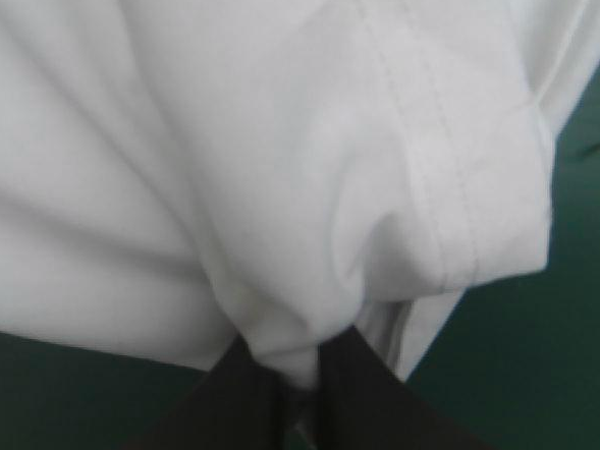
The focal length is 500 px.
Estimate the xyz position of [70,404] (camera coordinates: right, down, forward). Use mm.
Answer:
(-66, 51, 147)

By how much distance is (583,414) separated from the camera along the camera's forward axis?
0.421ft

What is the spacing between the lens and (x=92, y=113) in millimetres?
93

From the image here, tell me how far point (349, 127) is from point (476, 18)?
0.030m

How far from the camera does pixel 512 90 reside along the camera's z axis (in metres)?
0.090

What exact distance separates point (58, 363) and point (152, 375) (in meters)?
0.027

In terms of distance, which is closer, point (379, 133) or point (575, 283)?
point (379, 133)

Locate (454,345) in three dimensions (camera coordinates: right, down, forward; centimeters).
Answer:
(3.7, 2.9, 12.5)

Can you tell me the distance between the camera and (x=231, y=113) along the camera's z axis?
0.258ft

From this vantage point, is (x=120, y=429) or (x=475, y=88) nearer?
(x=475, y=88)

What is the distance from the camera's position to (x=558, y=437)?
132 mm

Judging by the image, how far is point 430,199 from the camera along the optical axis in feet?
0.289

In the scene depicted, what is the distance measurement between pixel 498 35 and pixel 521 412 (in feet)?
0.304

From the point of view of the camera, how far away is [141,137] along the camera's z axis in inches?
3.67

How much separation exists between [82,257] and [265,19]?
0.070 metres

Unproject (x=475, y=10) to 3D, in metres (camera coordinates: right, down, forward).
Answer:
(0.030, -0.037, 0.086)

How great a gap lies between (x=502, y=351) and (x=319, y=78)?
8.2 cm

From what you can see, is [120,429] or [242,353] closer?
[242,353]

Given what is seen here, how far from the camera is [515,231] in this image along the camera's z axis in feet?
0.308

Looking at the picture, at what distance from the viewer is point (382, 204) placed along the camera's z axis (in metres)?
0.087
